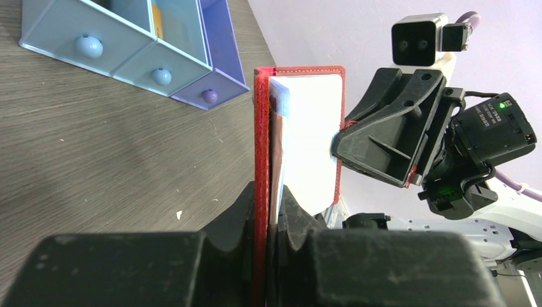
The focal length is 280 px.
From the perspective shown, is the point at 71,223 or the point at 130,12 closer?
the point at 71,223

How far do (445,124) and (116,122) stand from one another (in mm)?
305

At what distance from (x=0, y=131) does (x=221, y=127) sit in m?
0.262

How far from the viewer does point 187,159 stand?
1.123ft

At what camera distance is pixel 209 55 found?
32.1 centimetres

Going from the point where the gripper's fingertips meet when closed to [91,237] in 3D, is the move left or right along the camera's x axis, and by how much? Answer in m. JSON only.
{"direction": "left", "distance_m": 0.019}

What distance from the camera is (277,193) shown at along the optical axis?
0.298ft

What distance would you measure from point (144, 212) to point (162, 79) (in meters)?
0.139

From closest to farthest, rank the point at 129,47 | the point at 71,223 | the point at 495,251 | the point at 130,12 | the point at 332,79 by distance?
the point at 332,79 → the point at 71,223 → the point at 129,47 → the point at 130,12 → the point at 495,251

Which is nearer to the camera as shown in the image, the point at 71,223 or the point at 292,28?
the point at 71,223

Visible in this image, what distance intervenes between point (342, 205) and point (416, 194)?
201 millimetres

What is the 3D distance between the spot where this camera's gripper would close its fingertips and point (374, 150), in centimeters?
10.6

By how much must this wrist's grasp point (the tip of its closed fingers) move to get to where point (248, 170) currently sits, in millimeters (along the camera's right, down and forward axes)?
(-34, 8, 303)

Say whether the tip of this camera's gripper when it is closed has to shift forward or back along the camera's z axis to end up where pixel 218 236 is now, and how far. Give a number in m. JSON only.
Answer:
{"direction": "back", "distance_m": 0.073}

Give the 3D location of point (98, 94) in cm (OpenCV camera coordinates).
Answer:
(-16.8, -5.7, 26.7)

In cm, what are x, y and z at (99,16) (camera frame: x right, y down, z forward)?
(-13.2, -10.6, 21.0)

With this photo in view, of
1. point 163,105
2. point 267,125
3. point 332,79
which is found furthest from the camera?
point 163,105

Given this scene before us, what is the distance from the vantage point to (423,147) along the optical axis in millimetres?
235

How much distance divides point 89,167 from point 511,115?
15.08 inches

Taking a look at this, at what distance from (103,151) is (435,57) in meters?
0.318

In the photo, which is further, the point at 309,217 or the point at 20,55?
the point at 20,55

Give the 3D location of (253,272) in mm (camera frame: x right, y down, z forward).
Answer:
(-6, 38, 88)

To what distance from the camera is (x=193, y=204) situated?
326 mm

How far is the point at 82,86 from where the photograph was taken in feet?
0.835

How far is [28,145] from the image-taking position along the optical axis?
0.669ft

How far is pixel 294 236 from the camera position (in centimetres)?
7.6

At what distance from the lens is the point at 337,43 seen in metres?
0.681
